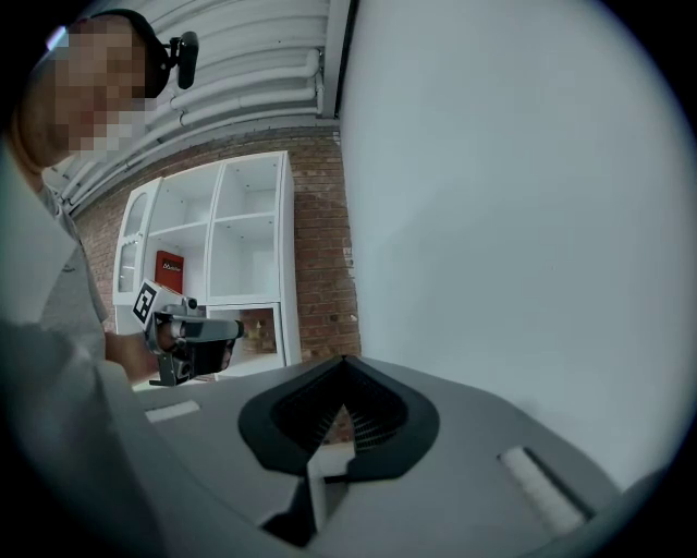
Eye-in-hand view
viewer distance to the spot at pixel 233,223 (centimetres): 56.9
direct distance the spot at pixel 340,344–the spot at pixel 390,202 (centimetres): 73.1
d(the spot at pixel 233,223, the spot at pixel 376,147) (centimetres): 59.4
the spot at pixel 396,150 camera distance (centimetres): 31.1
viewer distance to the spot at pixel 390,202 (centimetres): 38.2
